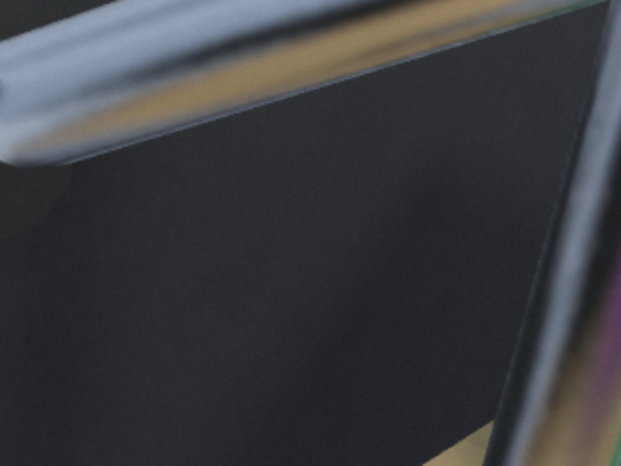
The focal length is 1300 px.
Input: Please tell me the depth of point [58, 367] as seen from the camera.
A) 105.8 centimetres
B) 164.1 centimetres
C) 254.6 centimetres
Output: A
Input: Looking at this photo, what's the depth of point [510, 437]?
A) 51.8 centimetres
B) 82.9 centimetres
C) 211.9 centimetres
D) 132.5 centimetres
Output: A
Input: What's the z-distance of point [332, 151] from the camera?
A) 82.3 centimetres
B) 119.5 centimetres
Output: B
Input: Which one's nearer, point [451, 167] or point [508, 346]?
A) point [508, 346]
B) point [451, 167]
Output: B
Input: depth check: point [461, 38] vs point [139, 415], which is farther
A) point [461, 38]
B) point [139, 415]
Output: B
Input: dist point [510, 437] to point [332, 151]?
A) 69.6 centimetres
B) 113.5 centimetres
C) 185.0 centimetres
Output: A
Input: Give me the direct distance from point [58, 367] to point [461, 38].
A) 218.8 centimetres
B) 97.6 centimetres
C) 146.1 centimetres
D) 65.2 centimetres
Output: D
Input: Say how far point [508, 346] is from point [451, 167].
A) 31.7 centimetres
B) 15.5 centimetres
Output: A
